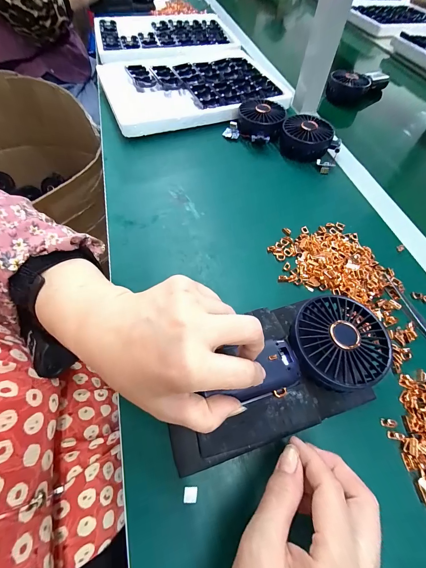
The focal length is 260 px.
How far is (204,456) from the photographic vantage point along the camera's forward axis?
212 mm

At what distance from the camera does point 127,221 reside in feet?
1.20

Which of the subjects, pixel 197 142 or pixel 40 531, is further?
pixel 197 142

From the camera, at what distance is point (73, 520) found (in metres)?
0.23

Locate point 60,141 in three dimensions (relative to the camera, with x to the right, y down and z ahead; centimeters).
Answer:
(-56.4, -53.1, 96.5)

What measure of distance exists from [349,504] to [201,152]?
0.49 m

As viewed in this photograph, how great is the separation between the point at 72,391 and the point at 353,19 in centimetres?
135.2

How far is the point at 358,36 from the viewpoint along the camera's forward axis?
92.2 centimetres

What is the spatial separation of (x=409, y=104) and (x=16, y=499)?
120.3 cm

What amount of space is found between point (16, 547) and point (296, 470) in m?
0.18

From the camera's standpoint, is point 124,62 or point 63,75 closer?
point 124,62

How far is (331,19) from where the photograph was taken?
44.7 centimetres

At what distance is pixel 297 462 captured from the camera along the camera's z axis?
185 millimetres

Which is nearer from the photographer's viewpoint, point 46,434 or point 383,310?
point 46,434

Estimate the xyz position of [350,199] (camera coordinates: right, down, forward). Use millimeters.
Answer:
(223, -137, 409)

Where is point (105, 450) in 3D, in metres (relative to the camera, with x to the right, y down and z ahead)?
(-0.107, 0.165, 0.267)

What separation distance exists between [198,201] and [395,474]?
38.8 centimetres

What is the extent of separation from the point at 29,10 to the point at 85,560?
1262 mm

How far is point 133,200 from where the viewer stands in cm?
38.6

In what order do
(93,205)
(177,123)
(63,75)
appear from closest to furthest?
1. (177,123)
2. (93,205)
3. (63,75)

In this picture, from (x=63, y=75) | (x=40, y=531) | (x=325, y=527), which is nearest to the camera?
(x=325, y=527)

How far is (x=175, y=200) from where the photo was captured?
1.294 feet

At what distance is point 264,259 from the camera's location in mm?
349
